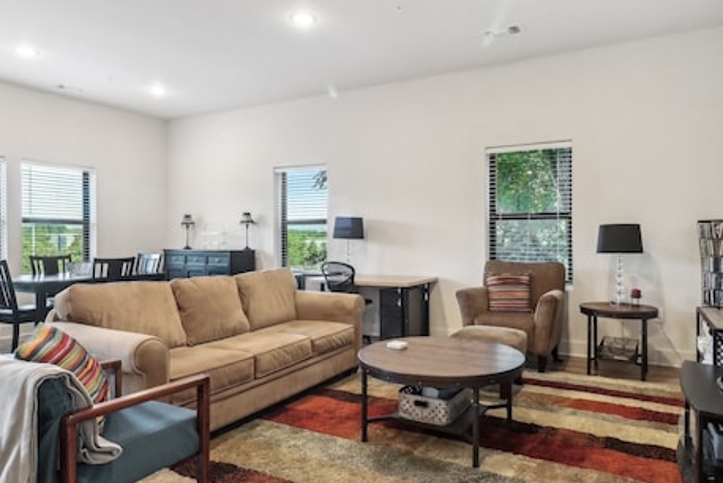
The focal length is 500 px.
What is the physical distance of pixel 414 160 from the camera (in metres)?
5.53

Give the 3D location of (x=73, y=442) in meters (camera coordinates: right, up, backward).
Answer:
(-0.83, -0.58, -1.46)

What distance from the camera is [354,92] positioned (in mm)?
5977

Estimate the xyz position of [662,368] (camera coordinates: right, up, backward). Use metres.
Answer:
(2.63, -1.11, -4.19)

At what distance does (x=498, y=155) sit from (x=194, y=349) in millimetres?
3520

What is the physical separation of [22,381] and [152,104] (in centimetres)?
602

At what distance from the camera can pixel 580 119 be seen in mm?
4640

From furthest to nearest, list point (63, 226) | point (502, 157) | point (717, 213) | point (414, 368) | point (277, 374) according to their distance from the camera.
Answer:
point (63, 226)
point (502, 157)
point (717, 213)
point (277, 374)
point (414, 368)

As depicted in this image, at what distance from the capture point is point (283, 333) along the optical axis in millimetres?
3659

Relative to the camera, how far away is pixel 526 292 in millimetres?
4482

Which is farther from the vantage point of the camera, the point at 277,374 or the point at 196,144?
the point at 196,144

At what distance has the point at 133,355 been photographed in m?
2.49

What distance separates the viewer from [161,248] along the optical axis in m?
7.57

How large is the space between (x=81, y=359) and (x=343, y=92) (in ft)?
15.9

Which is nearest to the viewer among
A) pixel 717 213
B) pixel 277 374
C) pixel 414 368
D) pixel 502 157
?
pixel 414 368

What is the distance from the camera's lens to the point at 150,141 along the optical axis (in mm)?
7377

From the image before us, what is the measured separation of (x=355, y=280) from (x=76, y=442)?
3753mm

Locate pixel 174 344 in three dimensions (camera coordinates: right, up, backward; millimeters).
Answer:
(-1183, -660, -3201)

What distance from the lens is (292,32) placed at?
435 cm

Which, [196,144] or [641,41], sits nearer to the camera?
[641,41]

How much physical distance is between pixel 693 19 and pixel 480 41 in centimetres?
170

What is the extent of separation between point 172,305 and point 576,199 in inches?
144

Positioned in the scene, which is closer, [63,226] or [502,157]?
[502,157]
